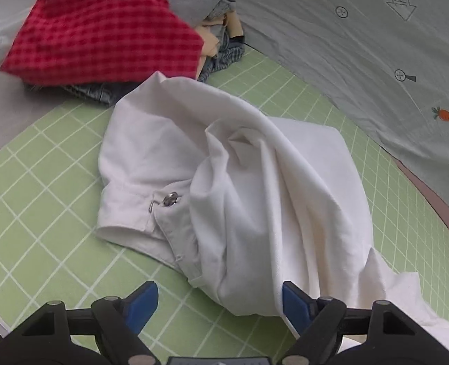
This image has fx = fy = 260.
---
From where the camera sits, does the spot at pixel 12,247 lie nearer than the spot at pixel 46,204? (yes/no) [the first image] Yes
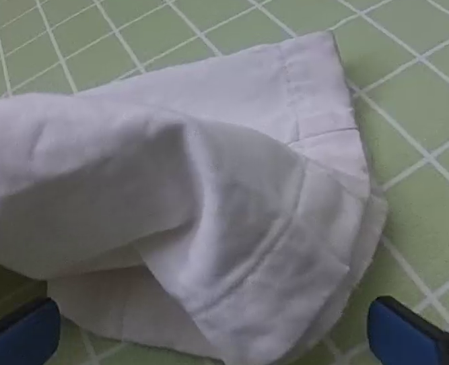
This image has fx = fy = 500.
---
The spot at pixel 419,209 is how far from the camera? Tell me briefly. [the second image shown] Roughly 18.1 cm from the viewpoint.
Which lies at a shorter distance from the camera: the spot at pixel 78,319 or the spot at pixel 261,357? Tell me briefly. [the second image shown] Looks like the spot at pixel 261,357.
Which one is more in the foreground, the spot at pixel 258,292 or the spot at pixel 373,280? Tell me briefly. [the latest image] Going with the spot at pixel 258,292.
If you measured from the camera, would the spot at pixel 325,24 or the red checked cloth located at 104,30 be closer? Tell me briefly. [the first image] The red checked cloth located at 104,30, it seems.
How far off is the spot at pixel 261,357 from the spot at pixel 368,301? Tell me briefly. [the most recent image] approx 5.8 cm
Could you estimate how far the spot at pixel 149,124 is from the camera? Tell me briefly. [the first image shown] Maybe 29.2 cm.
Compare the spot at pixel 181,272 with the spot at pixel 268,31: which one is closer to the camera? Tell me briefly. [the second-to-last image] It looks like the spot at pixel 181,272 is nearer.
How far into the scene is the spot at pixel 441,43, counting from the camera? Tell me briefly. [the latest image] Depth: 22.9 cm.
